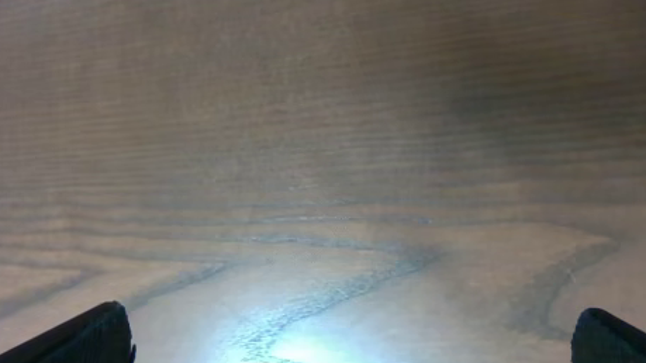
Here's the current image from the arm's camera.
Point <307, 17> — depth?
Approximately 0.255 m.
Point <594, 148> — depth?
Approximately 0.213 m.
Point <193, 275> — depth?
Approximately 0.259 m.
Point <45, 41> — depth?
Approximately 0.297 m.
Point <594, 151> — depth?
Approximately 0.213 m.
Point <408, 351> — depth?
Approximately 0.227 m.
